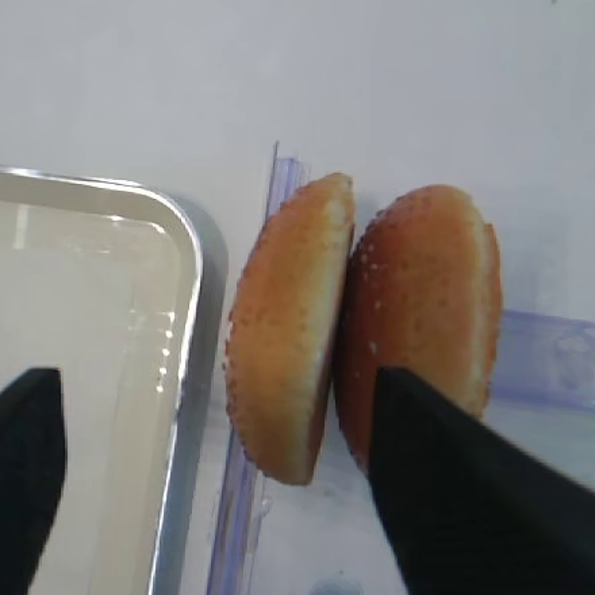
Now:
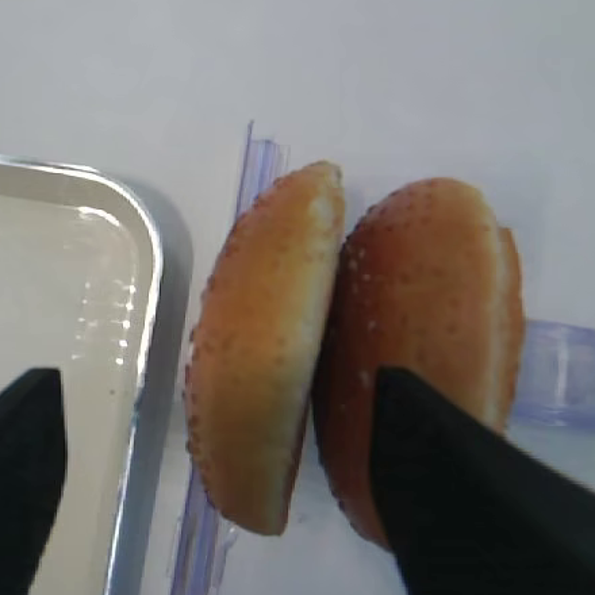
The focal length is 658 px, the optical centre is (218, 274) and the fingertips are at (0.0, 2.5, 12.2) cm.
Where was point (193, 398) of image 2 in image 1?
[231, 365]
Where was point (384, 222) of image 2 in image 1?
[389, 221]
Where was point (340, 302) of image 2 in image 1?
[353, 287]
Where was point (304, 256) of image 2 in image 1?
[321, 246]
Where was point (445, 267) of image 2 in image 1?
[437, 254]
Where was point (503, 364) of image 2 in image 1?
[486, 331]
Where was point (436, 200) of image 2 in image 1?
[431, 202]
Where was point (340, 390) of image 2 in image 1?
[353, 360]
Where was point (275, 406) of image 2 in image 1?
[299, 364]
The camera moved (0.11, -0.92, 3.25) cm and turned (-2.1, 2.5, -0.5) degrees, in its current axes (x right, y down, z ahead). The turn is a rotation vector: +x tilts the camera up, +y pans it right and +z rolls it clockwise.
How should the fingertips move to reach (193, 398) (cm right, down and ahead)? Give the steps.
Same point in image 1: (231, 365)
Lens distortion: small
Corrected for the turn = (231, 365) rotated by (2.1, -2.5, 0.5) degrees = (202, 341)
Shift in y = 341 − 398 = -57 px
Pixels from centre = 341 − 274 = 67 px
Depth = (focal length × move down − pixels from centre × move ahead) ÷ shift = (658 × (-0.92) − 67 × 3.25) ÷ (-57) = (-605.36 − 217.75) ÷ (-57) = -823.11 ÷ (-57) = 14.4 cm
Right of the camera = (x − centre x) × depth ÷ focal length = (193 − 218) × 14.4 ÷ 658 = -0.5 cm
Down from the camera = (y − centre y) × depth ÷ focal length = (398 − 274) × 14.4 ÷ 658 = 2.7 cm
Offset = (right, down, depth) − fingertips = (-0.5, 2.7, 14.4) − (0.0, 2.5, 12.2) = (-0.5, 0.2, 2.2) cm
Between the fingers? no
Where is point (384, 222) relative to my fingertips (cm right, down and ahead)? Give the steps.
Same point in image 1: (389, 221)
Lens distortion: small
Corrected for the turn = (389, 221) rotated by (2.1, -2.5, 0.5) degrees = (360, 199)
Shift in x = 360 − 384 = -24 px
Pixels from centre = 360 − 218 = 142 px
Depth = (focal length × move right − pixels from centre × move ahead) ÷ shift = (658 × 0.11 − 142 × 3.25) ÷ (-24) = (72.38 − 461.5) ÷ (-24) = -389.12 ÷ (-24) = 16.2 cm
Right of the camera = (x − centre x) × depth ÷ focal length = (384 − 218) × 16.2 ÷ 658 = 4.1 cm
Down from the camera = (y − centre y) × depth ÷ focal length = (222 − 274) × 16.2 ÷ 658 = -1.3 cm
Offset = (right, down, depth) − fingertips = (4.1, -1.3, 16.2) − (0.0, 2.5, 12.2) = (4.1, -3.8, 4.0) cm
Between the fingers? no
